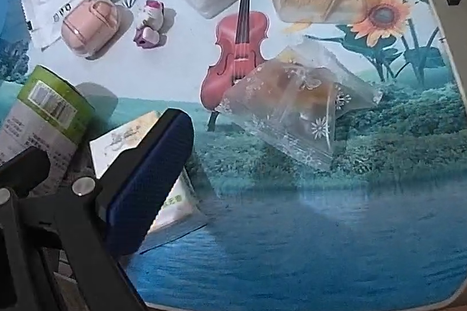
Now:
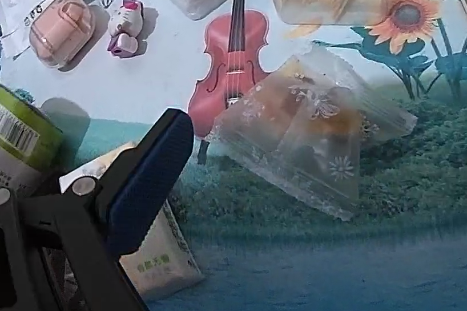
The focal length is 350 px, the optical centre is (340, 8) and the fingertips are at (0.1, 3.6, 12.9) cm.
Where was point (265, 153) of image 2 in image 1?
[262, 119]
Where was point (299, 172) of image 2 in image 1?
[288, 132]
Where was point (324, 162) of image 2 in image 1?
[307, 123]
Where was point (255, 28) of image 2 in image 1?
[258, 25]
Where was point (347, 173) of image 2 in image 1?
[324, 131]
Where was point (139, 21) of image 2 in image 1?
[160, 18]
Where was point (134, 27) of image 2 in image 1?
[156, 22]
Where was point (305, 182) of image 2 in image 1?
[293, 140]
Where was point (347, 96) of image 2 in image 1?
[328, 75]
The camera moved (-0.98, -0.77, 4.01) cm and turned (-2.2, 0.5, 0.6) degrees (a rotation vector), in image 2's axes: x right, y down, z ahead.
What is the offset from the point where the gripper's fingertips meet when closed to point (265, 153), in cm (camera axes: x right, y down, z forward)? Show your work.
Same point in image 1: (262, 119)
Lens distortion: too large to triangulate
Depth by eye ≈ 12.2 cm
Right of the camera ≈ -2.8 cm
Down from the camera ≈ 5.5 cm
Offset = (right, down, depth) - fingertips = (-2.8, 5.5, 12.2) - (0.1, 3.6, 12.9) = (-2.9, 1.9, -0.7) cm
If I closed now, would that point be between the fingertips? maybe
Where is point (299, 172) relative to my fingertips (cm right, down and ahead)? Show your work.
Same point in image 1: (288, 132)
Lens distortion: too large to triangulate
Depth by eye ≈ 11.7 cm
Right of the camera ≈ -1.5 cm
Down from the camera ≈ 6.0 cm
Offset = (right, down, depth) - fingertips = (-1.5, 6.0, 11.7) - (0.1, 3.6, 12.9) = (-1.6, 2.4, -1.2) cm
If I closed now, would that point be between the fingertips? no
